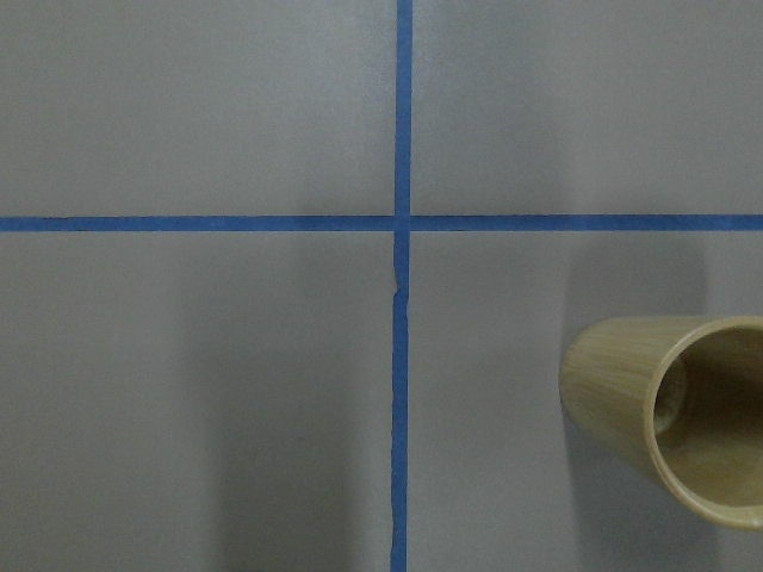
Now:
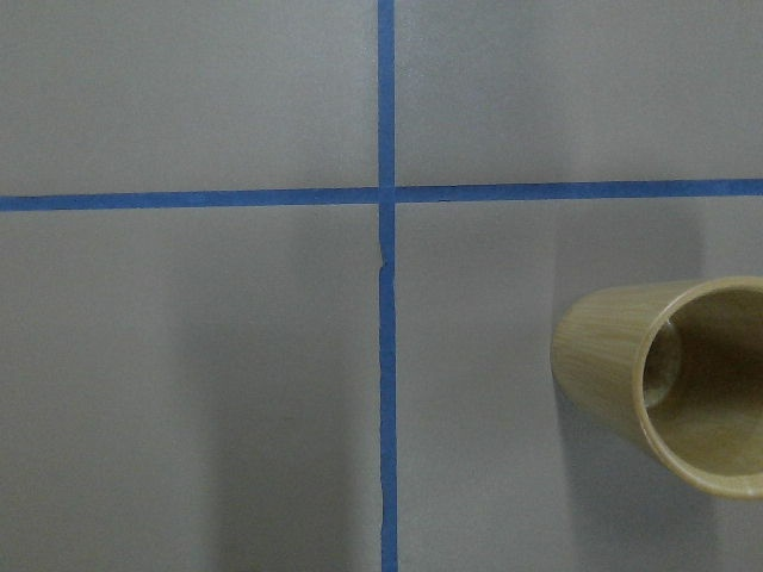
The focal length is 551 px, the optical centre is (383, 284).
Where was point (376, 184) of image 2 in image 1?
[391, 212]
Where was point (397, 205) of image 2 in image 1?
[412, 233]
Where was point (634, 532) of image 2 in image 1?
[639, 557]
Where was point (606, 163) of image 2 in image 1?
[614, 197]
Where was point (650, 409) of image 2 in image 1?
[657, 438]
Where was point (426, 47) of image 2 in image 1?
[442, 82]
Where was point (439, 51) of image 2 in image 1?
[454, 86]
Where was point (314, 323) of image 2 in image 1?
[328, 346]
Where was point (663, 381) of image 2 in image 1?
[668, 409]
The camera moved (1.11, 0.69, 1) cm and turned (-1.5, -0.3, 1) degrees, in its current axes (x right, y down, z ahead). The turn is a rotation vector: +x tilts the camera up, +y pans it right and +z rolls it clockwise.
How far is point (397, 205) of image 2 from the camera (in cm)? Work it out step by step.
Same point in image 1: (412, 233)
Lens distortion: small
Corrected for the turn = (412, 233) rotated by (1.5, 0.3, -1) degrees = (414, 218)
Disparity in x = 414 - 397 = 17 px
Pixels from centre = 414 - 383 = 31 px
Depth = (focal length * move right - pixels from centre * move ahead) / disparity = (551 * 1.11 - 31 * 1) / 17 = (611.61 - 31) / 17 = 580.61 / 17 = 34.2 cm
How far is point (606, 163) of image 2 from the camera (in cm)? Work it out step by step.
Same point in image 1: (614, 197)
Lens distortion: small
Corrected for the turn = (614, 197) rotated by (1.5, 0.3, -1) degrees = (617, 178)
Disparity in y = 178 - 163 = 15 px
Pixels from centre = 178 - 284 = -106 px
Depth = (focal length * move down - pixels from centre * move ahead) / disparity = (551 * 0.69 - (-106) * 1) / 15 = (380.19 - (-106)) / 15 = 486.19 / 15 = 32.4 cm
